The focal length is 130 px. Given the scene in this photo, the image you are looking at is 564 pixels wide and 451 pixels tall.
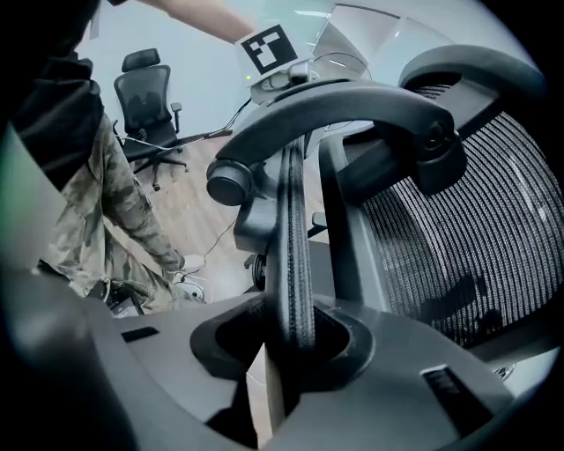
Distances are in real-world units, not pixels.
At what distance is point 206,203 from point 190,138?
3.527 feet

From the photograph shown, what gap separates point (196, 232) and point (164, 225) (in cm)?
29.3

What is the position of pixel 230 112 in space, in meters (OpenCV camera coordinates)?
(-0.687, -1.462, 1.330)

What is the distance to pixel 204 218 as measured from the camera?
1039 millimetres

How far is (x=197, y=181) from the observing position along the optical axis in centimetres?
117.2

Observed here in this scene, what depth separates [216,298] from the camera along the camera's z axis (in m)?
0.818

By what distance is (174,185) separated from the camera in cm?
106.3

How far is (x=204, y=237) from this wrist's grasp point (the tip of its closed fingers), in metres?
1.078

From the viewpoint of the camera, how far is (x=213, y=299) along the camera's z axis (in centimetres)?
80.8

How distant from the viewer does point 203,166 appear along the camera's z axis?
127.5 cm

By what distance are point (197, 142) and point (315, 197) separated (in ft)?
5.604

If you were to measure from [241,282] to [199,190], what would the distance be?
0.937 meters

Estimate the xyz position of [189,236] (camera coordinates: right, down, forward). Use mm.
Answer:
(-755, 84, 937)

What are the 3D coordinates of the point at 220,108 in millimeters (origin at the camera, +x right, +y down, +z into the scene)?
(-779, -1448, 1230)

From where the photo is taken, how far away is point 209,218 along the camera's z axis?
3.467ft

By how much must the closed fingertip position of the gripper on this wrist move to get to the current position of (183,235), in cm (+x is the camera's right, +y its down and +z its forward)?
(-79.9, 2.4, 81.4)

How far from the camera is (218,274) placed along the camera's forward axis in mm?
896

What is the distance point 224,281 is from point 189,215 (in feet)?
2.095

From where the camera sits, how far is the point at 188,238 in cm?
92.5

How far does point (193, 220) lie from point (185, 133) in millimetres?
1216
